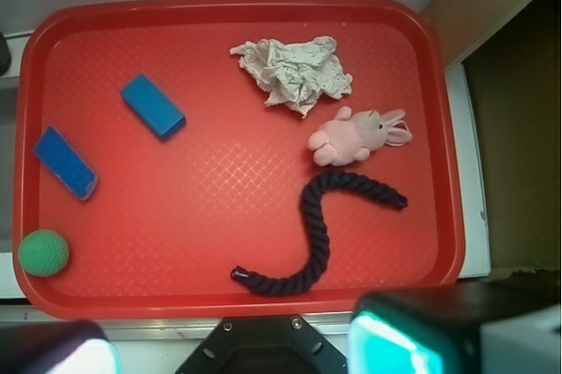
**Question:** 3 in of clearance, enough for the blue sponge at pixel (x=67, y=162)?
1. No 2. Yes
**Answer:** 2

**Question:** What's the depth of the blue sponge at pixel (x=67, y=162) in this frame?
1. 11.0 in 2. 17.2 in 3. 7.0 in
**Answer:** 1

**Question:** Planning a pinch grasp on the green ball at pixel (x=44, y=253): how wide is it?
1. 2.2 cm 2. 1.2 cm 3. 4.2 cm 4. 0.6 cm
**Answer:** 3

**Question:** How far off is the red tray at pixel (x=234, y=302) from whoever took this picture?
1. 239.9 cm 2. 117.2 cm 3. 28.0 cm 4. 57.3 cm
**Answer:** 3

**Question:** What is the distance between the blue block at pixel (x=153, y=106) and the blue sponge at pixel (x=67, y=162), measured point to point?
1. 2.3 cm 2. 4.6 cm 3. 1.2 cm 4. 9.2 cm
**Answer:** 4

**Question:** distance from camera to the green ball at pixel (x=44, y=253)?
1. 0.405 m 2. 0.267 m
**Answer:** 2

